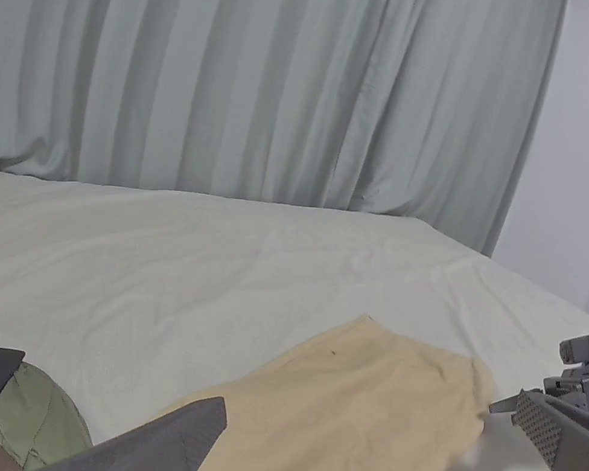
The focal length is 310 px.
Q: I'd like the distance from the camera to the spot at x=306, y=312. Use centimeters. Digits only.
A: 54.4
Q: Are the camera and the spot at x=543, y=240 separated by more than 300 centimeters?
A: No.
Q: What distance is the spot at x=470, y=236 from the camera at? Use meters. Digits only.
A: 1.830
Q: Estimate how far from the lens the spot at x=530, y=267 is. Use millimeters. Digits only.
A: 1711
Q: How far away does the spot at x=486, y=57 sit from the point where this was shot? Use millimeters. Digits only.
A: 1322
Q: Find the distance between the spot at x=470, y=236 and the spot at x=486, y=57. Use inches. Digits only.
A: 43.7
